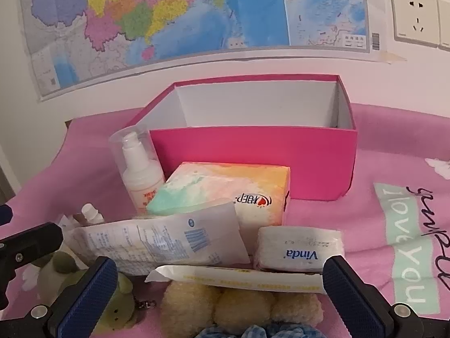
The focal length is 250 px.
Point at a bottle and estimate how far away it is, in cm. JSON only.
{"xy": [143, 176], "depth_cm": 24.2}
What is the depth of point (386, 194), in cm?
25.6
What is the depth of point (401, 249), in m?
0.183
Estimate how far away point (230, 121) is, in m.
0.436
